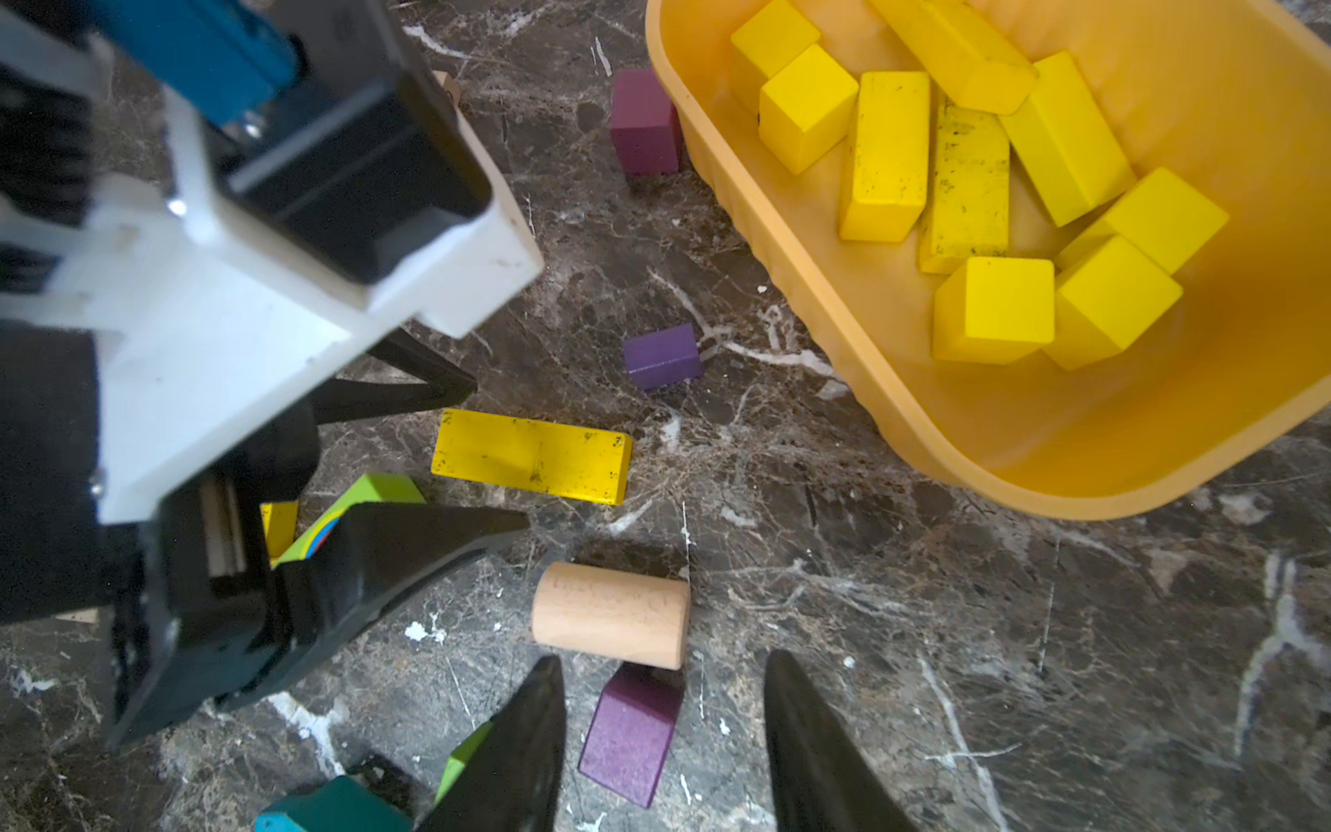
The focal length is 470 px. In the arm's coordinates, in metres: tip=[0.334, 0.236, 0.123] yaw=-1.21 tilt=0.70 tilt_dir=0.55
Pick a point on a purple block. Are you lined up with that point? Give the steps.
Purple block: pixel (630, 730)
Where the gripper would land if lowered straight down: (704, 598)
Gap right in the image ≈ -0.026 m
Gap up in the image ≈ -0.040 m
Image right, in the arm's axes = (cos(yaw), sin(yaw)) = (cos(-1.21), sin(-1.21)) = (0.353, -0.936)
Image up, in the arm's axes = (-sin(yaw), cos(yaw)) = (0.936, 0.353)
Move = gap right × image right + gap up × image up = -0.026 × (0.353, -0.936) + (-0.040) × (0.936, 0.353) = (-0.047, 0.010) m
New position = tip + move = (0.334, 0.236) + (-0.047, 0.010) = (0.287, 0.246) m
Length of the move = √((-0.047)² + 0.010²) = 0.048 m
Lined up (within 0.02 m)? 0.048 ≥ 0.02, so no
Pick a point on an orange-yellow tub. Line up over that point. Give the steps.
Orange-yellow tub: pixel (1079, 497)
Where the gripper would land if lowered straight down: (704, 598)
Gap right in the image ≈ 0.110 m
Gap up in the image ≈ 0.037 m
Image right, in the arm's axes = (cos(yaw), sin(yaw)) = (cos(-1.21), sin(-1.21)) = (0.353, -0.936)
Image up, in the arm's axes = (-sin(yaw), cos(yaw)) = (0.936, 0.353)
Move = gap right × image right + gap up × image up = 0.110 × (0.353, -0.936) + 0.037 × (0.936, 0.353) = (0.073, -0.090) m
New position = tip + move = (0.334, 0.236) + (0.073, -0.090) = (0.407, 0.146) m
Length of the move = √(0.073² + (-0.090)²) = 0.116 m
Lined up already (within 0.02 m)? 0.116 ≥ 0.02, so no
